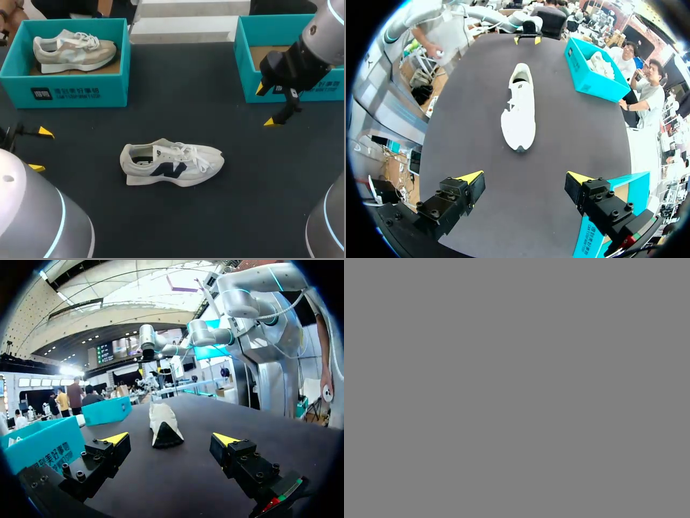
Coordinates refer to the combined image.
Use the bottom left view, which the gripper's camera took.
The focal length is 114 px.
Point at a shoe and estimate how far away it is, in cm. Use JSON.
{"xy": [164, 427], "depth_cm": 28.2}
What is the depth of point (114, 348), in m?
5.86
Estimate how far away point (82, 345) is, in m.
4.96
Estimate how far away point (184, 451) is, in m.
0.26
